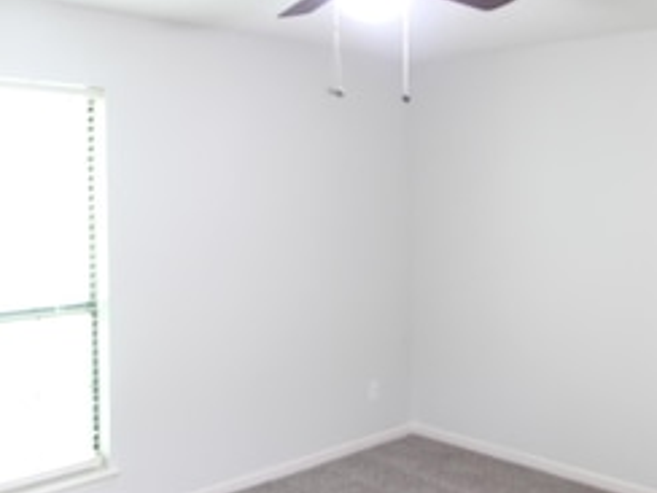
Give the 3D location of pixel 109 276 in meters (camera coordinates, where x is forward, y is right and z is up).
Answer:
(3.60, -1.04, -0.14)

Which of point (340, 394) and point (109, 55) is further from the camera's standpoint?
point (340, 394)

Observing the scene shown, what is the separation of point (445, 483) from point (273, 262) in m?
1.56

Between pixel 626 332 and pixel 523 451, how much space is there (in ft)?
3.28

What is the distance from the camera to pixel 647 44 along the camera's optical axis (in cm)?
383

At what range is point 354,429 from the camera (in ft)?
15.7

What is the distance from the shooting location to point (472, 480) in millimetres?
4262

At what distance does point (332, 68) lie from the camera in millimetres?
4474

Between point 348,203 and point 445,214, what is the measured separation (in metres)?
0.66

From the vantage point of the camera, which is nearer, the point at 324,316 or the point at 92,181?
the point at 92,181

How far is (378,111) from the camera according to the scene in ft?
15.7

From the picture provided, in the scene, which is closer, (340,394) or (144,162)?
(144,162)

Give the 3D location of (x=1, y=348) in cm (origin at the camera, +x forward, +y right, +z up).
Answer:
(342, -146, -45)

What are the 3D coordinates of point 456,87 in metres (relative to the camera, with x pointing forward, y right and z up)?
(4.71, 0.81, 1.00)

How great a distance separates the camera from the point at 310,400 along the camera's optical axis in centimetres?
453

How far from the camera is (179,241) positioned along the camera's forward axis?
12.6 feet

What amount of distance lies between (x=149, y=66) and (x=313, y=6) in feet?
4.73

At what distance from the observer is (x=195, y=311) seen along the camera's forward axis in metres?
3.94

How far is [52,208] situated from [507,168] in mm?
2554

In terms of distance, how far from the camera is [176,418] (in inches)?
153

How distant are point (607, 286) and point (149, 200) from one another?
8.08 ft
